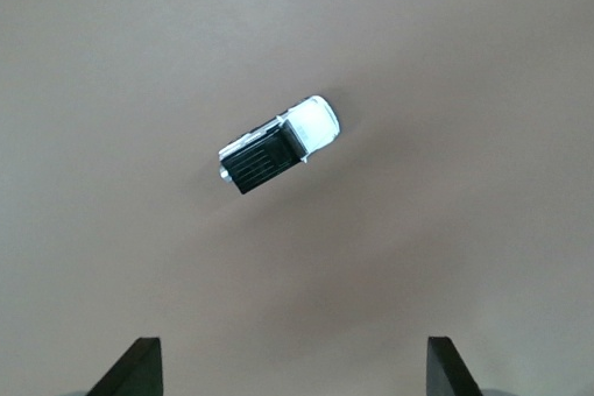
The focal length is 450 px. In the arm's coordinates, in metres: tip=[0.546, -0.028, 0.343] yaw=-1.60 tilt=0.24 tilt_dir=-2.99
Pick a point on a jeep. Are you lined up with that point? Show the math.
Jeep: pixel (278, 146)
Where the gripper would land: (299, 138)
Offset right in the image ≈ -0.021 m
Offset up in the image ≈ -0.005 m
Image right, in the arm's axes = (cos(yaw), sin(yaw)) = (cos(-1.60), sin(-1.60)) = (-0.029, -1.000)
Image up, in the arm's axes = (-sin(yaw), cos(yaw)) = (1.000, -0.029)
Move = offset right × image right + offset up × image up = -0.021 × (-0.029, -1.000) + (-0.005) × (1.000, -0.029) = (-0.004, 0.021) m
Target = tip + move = (0.546, -0.028) + (-0.004, 0.021) = (0.542, -0.007) m
Length of the move = √((-0.004)² + 0.021²) = 0.021 m
Lined up (within 0.02 m)? 0.021 ≥ 0.02, so no
